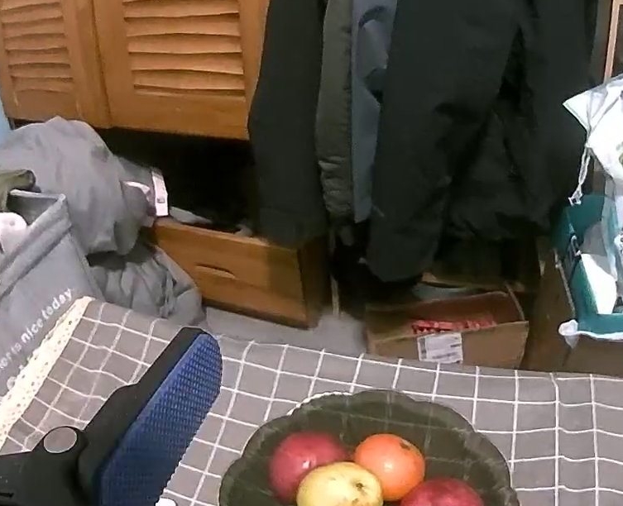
The depth of the grey checked bench at (581, 455) is 388 mm.
Between the point at (238, 97) and the point at (363, 436), the more distant from the lens is the point at (238, 97).
The point at (313, 447) is at a depth of 399 mm.
The z-distance from the camera to the point at (167, 421) is 97 mm.
Of the point at (313, 143) and the point at (102, 228), the camera is farther from the point at (102, 228).
Straight-line distance, the grey checked bench at (581, 455) to the point at (313, 143): 515 mm.
In camera coordinates, the point at (542, 150) has a depth of 626 mm.
The point at (167, 421) and the point at (542, 150) sit about 653 mm from each other.
